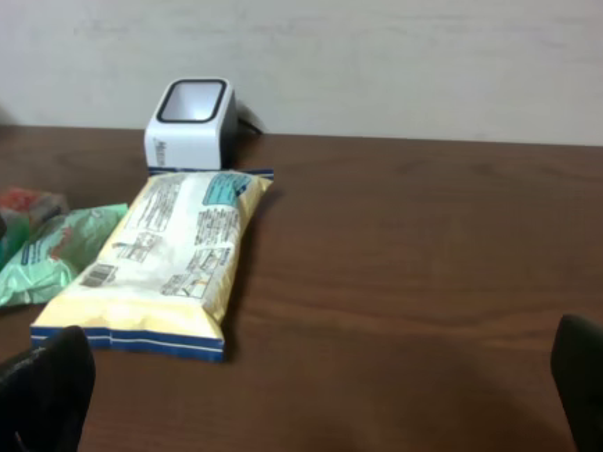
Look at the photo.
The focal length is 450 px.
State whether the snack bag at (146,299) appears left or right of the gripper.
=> left
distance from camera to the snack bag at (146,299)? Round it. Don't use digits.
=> twelve inches
